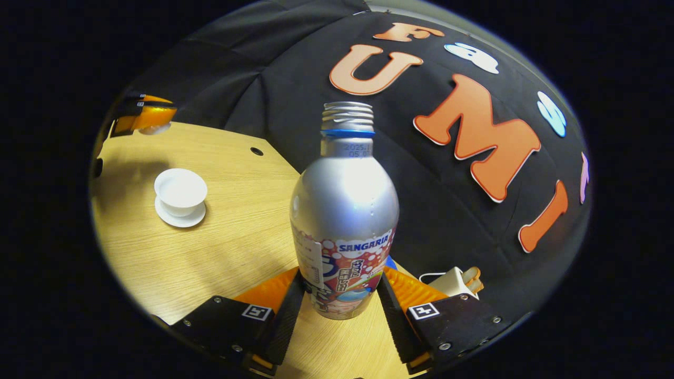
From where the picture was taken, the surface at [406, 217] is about 471 mm away.
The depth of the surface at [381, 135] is 462 mm.
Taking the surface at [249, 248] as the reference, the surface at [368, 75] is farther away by 185 mm.
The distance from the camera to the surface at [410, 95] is 391 mm.
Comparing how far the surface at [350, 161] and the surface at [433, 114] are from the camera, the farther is the surface at [433, 114].
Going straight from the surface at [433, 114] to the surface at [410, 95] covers 97 mm.
